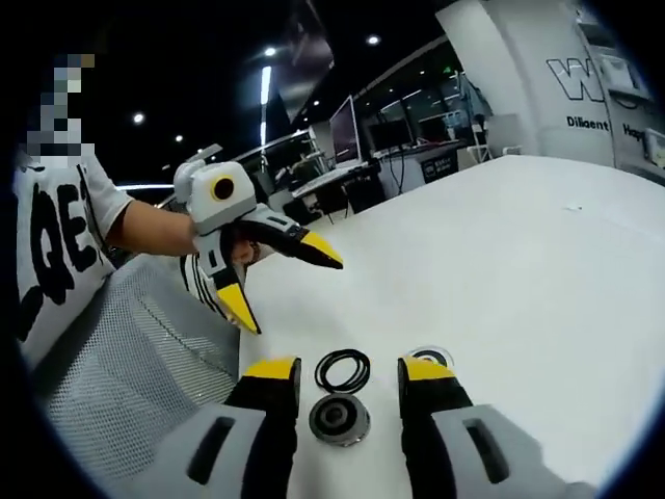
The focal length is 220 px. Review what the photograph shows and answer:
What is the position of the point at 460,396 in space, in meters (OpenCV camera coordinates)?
(0.047, 0.055, 0.064)

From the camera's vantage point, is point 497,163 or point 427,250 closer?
point 427,250

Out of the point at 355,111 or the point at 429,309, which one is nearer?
the point at 429,309

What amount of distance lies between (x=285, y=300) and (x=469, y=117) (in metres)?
2.44

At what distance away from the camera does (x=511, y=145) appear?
4.669 ft

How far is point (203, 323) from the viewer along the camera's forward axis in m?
0.25

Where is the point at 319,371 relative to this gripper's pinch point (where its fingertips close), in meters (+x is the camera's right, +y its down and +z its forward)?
(-0.024, 0.046, 0.058)

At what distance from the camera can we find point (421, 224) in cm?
39.4

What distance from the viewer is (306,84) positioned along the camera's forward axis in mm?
578

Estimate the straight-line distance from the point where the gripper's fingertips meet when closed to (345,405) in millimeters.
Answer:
44

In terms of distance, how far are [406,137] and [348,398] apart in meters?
2.91

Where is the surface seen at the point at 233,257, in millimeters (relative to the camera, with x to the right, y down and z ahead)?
(-135, 2, 254)

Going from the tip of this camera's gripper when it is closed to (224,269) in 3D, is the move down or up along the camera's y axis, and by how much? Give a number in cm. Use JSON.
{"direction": "up", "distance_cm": 4.8}

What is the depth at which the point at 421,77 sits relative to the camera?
2.55 m

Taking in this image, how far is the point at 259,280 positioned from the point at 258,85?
11.210 ft

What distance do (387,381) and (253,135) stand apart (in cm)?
466.0

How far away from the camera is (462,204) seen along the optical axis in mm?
407

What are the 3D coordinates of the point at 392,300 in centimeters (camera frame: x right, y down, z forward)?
(5.8, 5.1, 23.9)

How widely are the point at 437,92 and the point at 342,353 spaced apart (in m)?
3.87

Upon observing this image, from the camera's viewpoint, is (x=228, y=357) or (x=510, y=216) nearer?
(x=228, y=357)

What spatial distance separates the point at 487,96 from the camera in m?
1.38

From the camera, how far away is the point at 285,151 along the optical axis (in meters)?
3.71

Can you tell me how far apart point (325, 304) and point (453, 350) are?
17.1 cm

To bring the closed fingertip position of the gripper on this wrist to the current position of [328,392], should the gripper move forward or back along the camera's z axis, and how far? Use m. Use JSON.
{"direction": "forward", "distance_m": 0.034}

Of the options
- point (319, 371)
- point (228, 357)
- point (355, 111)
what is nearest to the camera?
point (319, 371)

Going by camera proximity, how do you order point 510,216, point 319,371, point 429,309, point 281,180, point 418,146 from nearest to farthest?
point 319,371
point 429,309
point 510,216
point 418,146
point 281,180

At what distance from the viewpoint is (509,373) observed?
108 mm
